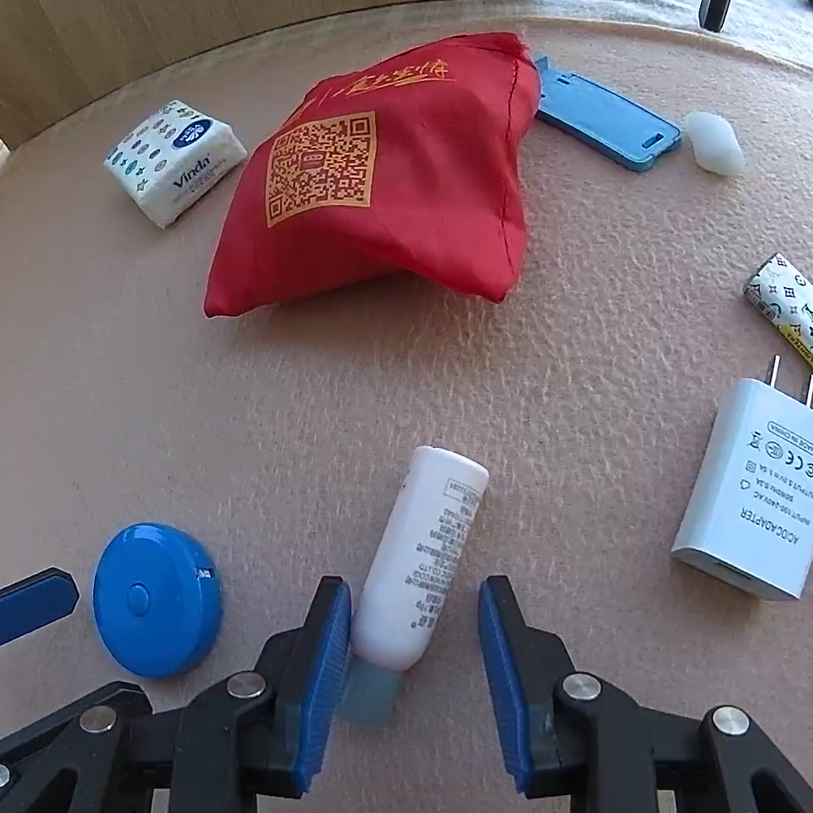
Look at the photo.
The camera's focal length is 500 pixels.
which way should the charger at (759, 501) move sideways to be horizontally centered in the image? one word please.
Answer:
Left.
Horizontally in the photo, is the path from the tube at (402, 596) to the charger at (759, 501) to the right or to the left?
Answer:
Right.
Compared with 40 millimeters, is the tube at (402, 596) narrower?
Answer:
Yes.
